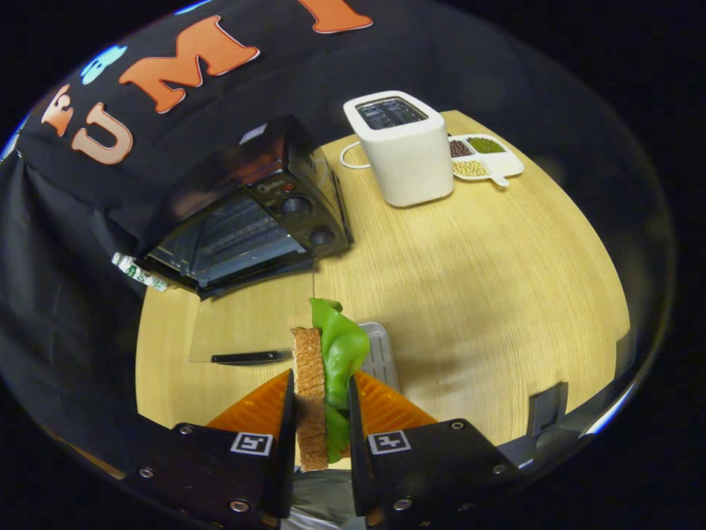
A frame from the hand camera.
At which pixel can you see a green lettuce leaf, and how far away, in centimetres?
(x=343, y=350), 12.3cm

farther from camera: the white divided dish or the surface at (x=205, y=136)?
the surface at (x=205, y=136)

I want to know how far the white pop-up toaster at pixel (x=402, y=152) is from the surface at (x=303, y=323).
30.8cm

